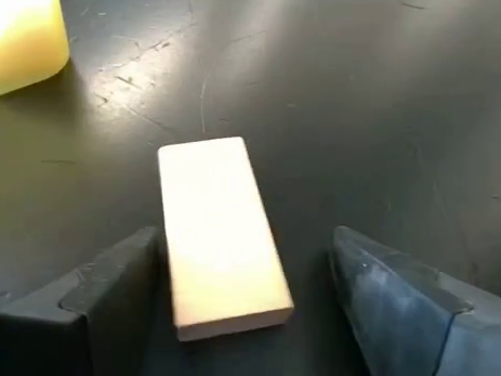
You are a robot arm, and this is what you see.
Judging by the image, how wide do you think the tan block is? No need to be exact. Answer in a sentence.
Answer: To grasp the tan block, the gripper must open about 1 in.
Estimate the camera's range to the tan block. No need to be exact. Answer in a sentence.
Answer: The range from the camera to the tan block is 4 in.
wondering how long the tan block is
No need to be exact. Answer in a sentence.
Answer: Based on the photo, the length of the tan block is estimated at 2 in.
